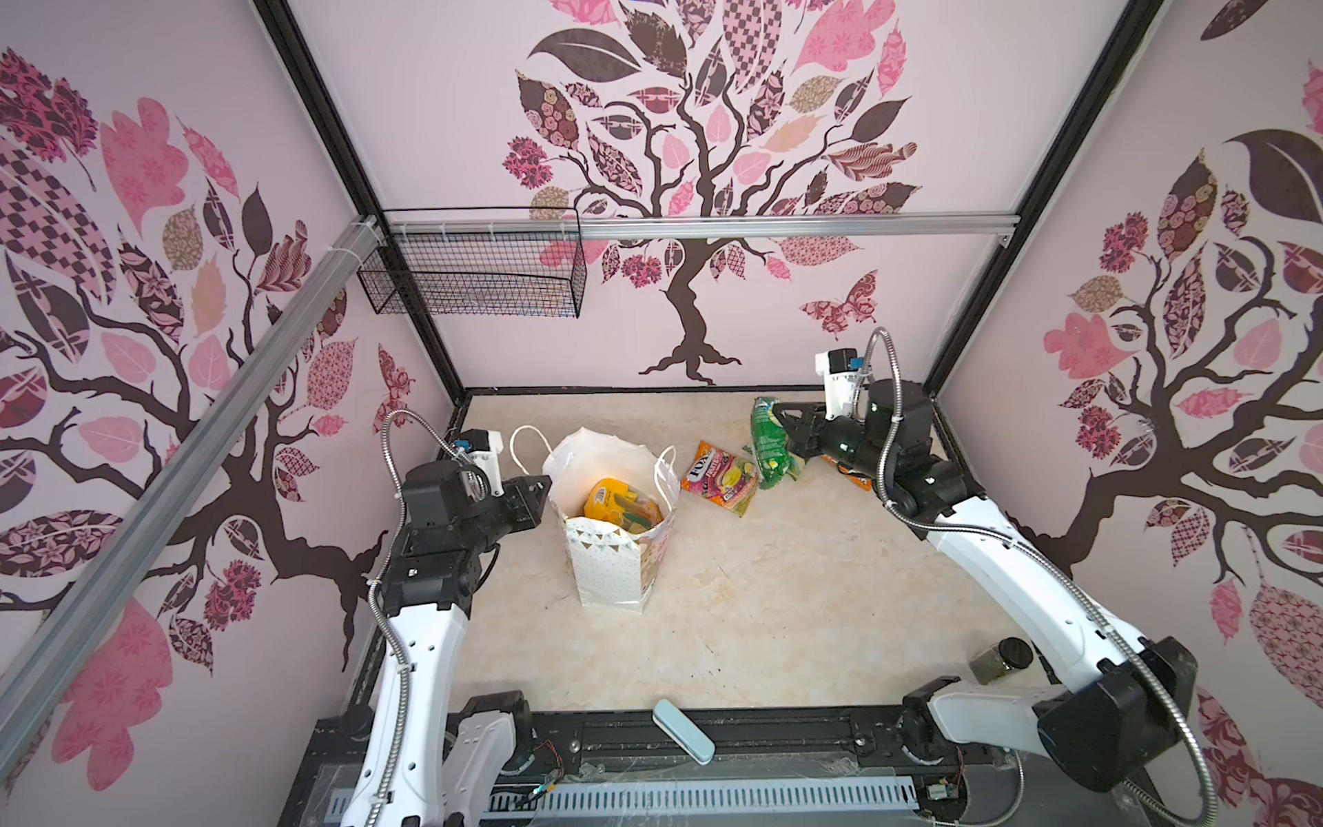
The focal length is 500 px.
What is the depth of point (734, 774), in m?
0.734
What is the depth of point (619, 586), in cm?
79.5
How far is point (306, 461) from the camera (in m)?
0.763
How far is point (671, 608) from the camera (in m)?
0.896
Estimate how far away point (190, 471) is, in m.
0.543
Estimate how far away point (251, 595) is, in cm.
66.2
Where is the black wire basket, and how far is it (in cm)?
(530, 260), 96.8 cm
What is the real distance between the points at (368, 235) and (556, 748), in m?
0.890
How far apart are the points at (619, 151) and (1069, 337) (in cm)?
82.9
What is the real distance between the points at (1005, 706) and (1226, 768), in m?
0.378
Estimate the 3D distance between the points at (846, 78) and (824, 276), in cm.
36.4
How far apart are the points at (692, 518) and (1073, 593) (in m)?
0.648
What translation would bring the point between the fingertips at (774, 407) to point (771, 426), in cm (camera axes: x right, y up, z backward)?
-0.5, -2.9, 0.1
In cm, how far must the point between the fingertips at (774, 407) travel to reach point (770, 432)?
3.8
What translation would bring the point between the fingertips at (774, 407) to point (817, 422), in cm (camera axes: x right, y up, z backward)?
3.6, -2.4, 9.8
